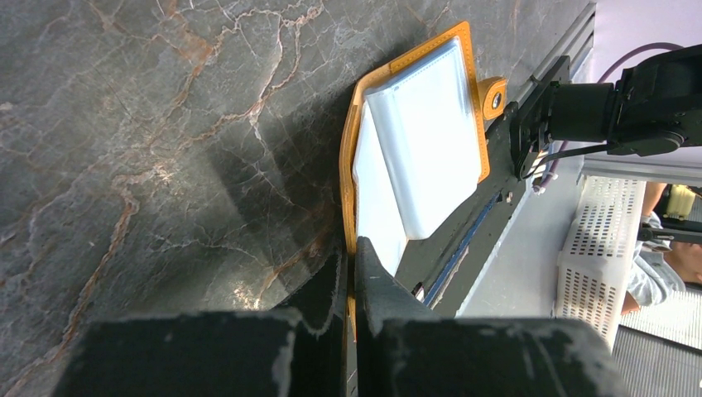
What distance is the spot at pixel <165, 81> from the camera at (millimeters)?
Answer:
about 104 mm
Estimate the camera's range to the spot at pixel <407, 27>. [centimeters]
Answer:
about 19.1 cm
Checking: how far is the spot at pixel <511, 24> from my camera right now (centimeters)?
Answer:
about 30.5 cm
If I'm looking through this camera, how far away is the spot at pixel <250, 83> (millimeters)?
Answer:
about 125 mm
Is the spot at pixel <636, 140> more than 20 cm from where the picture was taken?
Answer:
yes
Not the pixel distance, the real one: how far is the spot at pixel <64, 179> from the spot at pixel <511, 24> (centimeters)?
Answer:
about 33.2 cm
